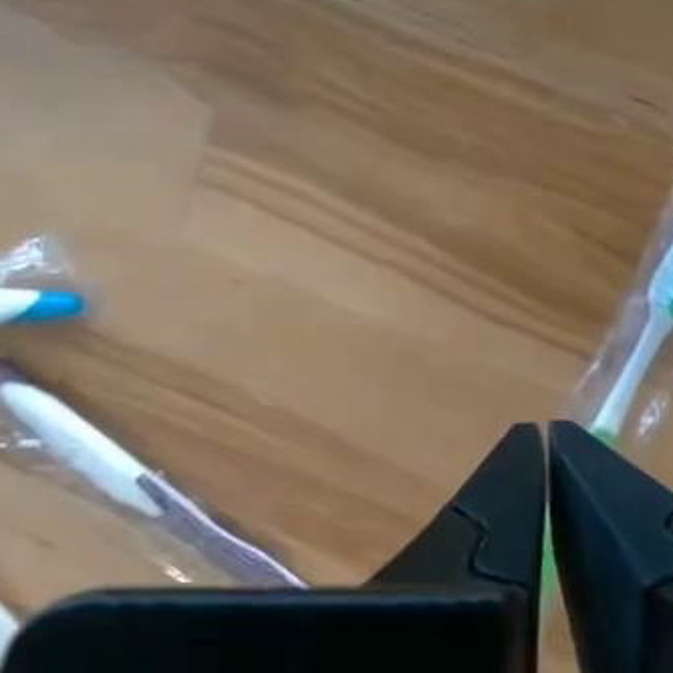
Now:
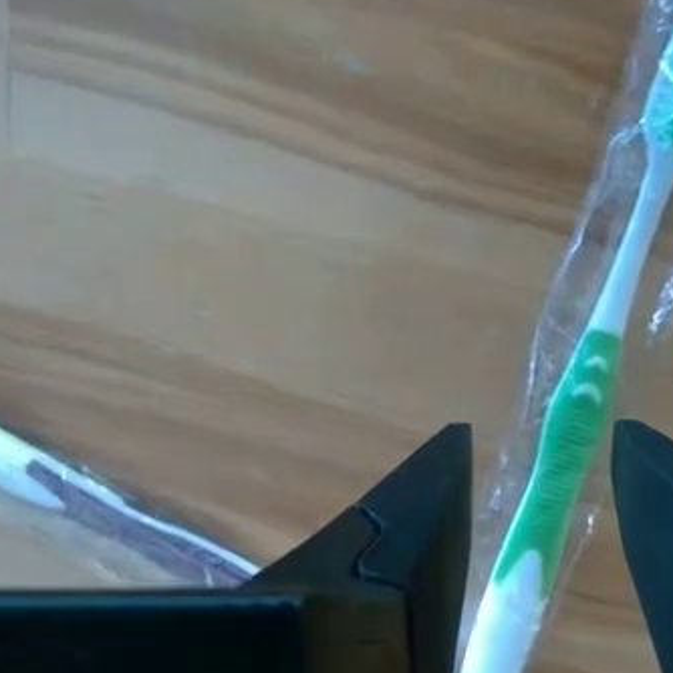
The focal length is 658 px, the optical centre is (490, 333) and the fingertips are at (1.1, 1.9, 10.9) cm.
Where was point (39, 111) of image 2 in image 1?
[206, 212]
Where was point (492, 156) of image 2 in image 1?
[542, 297]
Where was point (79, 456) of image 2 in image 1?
[177, 477]
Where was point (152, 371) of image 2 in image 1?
[250, 416]
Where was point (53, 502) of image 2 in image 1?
[155, 512]
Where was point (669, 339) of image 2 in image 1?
[651, 441]
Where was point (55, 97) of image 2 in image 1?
[223, 205]
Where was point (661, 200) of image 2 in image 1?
[655, 345]
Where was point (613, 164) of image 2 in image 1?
[627, 317]
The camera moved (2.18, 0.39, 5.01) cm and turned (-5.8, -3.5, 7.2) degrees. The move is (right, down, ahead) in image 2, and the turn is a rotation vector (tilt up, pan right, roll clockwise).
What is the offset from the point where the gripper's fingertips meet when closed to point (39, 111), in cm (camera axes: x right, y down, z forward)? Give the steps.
Match in image 1: (206, 212)
Lens distortion: small
Without the rotation = (206, 212) rotated by (5.8, 3.5, -7.2) degrees = (230, 180)
Disparity in x = 230 - 39 = 191 px
Pixels from centre = 230 - 490 = -260 px
Depth = (focal length * move right - pixels from centre * move ahead) / disparity = (658 * 2.18 - (-260) * 5.01) / 191 = (1434.44 - (-1302.6)) / 191 = 2737.04 / 191 = 14.3 cm
Right of the camera: about -10.0 cm
Down from the camera: about -4.9 cm
From the fingertips = (right, down, depth) - fingertips = (-10.0, -4.9, 14.3) - (1.1, 1.9, 10.9) = (-11.1, -6.8, 3.4) cm
Would the fingertips close on that exact spot? no
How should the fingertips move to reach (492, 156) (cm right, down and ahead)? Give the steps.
Match in image 1: (542, 297)
Lens distortion: small
Without the rotation = (542, 297) rotated by (5.8, 3.5, -7.2) degrees = (574, 220)
Disparity in x = 574 - 492 = 82 px
Pixels from centre = 574 - 490 = 84 px
Depth = (focal length * move right - pixels from centre * move ahead) / disparity = (658 * 2.18 - 84 * 5.01) / 82 = (1434.44 - 420.84) / 82 = 1013.6 / 82 = 12.4 cm
Right of the camera = (x - centre x) * depth / focal length = (492 - 490) * 12.4 / 658 = 0.0 cm
Down from the camera = (y - centre y) * depth / focal length = (156 - 333) * 12.4 / 658 = -3.3 cm
From the fingertips = (right, down, depth) - fingertips = (0.0, -3.3, 12.4) - (1.1, 1.9, 10.9) = (-1.1, -5.2, 1.5) cm
Would the fingertips close on that exact spot? no
